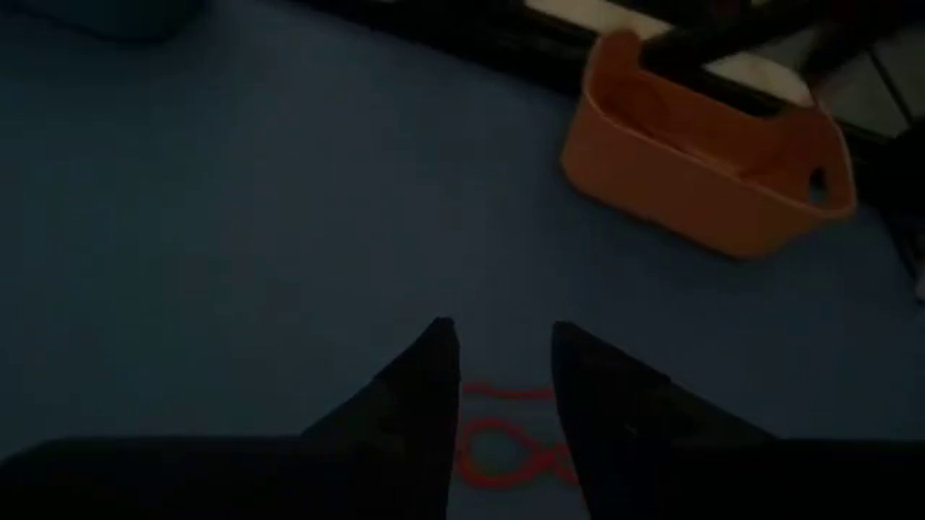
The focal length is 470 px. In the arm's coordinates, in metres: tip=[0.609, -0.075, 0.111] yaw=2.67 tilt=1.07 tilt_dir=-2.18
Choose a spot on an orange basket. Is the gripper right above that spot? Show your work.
Orange basket: at (701, 166)
Where the gripper would land: (431, 471)
Error right in the image: about 0.115 m
Error up in the image: about 0.131 m
Image right, in the arm's axes = (cos(yaw), sin(yaw)) = (cos(2.67), sin(2.67)) = (-0.891, 0.454)
Image up, in the arm's axes = (-sin(yaw), cos(yaw)) = (-0.454, -0.891)
Move = error right * image right + error up * image up = 0.115 * (-0.891, 0.454) + 0.131 * (-0.454, -0.891) = (-0.162, -0.065) m
New position = tip + move = (0.609, -0.075) + (-0.162, -0.065) = (0.447, -0.140) m
Length of the move = sqrt((-0.162)^2 + (-0.065)^2) = 0.175 m
Lined up (within 0.02 m)? 0.175 >= 0.02, so no
